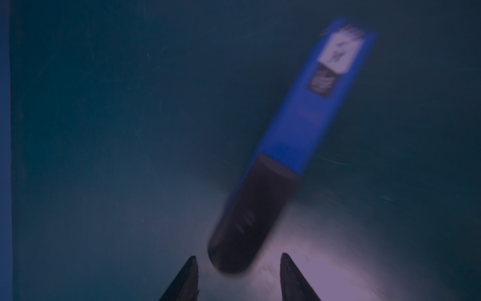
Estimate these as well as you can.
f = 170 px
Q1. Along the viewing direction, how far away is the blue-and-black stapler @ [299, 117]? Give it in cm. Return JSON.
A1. {"result_cm": 9.6}

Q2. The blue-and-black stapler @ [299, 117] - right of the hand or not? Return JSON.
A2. {"result": true}

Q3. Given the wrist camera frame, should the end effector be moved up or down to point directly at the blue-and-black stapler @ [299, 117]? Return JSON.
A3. {"result": "up"}

